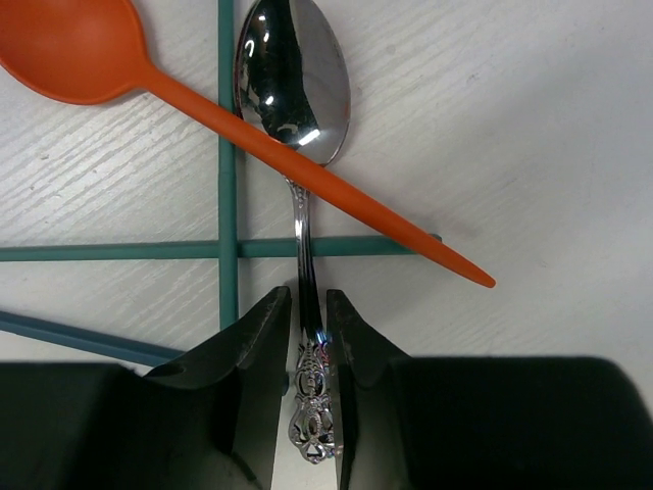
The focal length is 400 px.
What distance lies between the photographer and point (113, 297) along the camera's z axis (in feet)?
0.480

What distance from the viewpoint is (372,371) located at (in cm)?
7.4

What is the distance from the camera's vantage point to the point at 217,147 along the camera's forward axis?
0.441ft

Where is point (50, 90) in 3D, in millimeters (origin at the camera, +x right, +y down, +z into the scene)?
(-83, -49, 121)

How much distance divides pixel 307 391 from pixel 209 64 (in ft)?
0.391

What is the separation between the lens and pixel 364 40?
0.129 m

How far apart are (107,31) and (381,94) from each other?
8.6 centimetres

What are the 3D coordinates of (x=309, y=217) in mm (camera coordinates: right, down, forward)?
(-5, -12, 142)

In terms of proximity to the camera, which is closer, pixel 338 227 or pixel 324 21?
pixel 324 21

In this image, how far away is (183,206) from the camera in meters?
0.139

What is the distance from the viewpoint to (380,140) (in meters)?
0.137

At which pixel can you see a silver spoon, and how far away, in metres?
(294,82), 0.121 metres

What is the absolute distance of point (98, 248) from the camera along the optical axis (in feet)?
0.460

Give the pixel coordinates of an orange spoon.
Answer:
(71,46)

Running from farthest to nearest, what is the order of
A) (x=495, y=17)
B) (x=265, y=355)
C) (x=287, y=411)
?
1. (x=287, y=411)
2. (x=495, y=17)
3. (x=265, y=355)

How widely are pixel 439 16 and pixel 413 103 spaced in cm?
2.8

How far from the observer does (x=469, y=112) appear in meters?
0.136

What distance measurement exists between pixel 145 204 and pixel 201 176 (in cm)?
2.2

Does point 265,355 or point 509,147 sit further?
point 509,147
